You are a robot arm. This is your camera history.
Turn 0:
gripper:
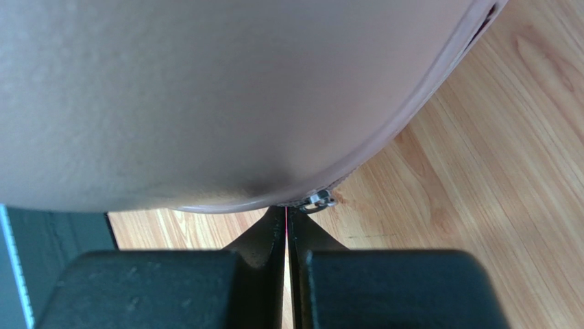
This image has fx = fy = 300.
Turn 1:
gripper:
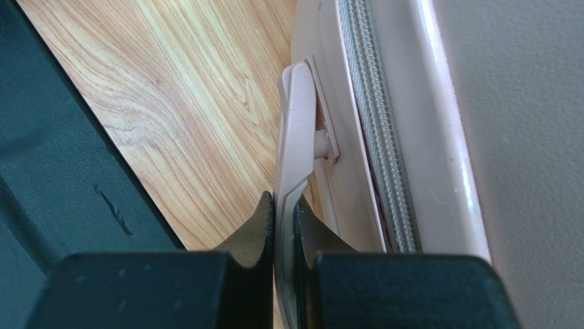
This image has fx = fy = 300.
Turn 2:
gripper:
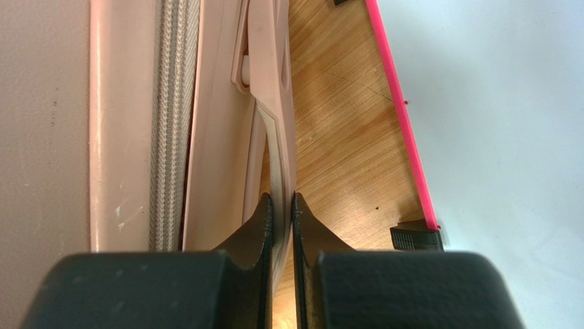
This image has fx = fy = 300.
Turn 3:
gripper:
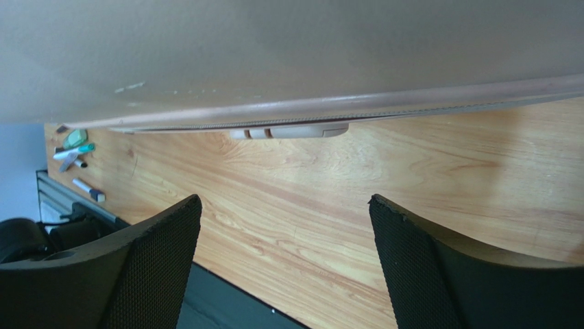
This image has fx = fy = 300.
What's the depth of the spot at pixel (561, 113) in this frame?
About 17cm
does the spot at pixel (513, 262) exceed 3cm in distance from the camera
Yes
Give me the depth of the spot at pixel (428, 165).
About 21cm
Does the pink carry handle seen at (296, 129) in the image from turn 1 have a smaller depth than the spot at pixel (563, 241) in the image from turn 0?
Yes
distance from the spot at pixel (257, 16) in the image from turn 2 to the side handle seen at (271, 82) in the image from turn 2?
About 3cm
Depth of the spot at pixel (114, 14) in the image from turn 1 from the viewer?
About 18cm
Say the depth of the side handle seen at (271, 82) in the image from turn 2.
About 13cm
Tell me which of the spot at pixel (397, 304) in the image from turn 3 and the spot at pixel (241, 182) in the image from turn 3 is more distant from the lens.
The spot at pixel (241, 182) in the image from turn 3
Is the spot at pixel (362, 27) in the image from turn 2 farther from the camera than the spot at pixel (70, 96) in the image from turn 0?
Yes
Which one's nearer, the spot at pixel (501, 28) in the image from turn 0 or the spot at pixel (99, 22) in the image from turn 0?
The spot at pixel (99, 22) in the image from turn 0
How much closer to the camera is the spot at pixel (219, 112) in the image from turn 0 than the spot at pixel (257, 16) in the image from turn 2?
7cm
